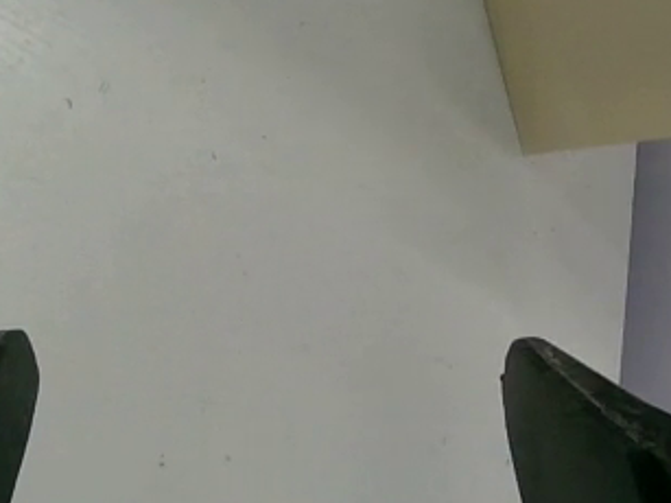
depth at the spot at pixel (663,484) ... 3.4 inches
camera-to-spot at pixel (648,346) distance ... 35.2 inches
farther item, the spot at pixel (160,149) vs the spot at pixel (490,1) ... the spot at pixel (490,1)
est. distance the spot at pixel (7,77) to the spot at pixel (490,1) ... 15.8 inches
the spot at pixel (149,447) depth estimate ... 14.1 inches
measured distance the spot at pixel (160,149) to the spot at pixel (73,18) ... 2.6 inches
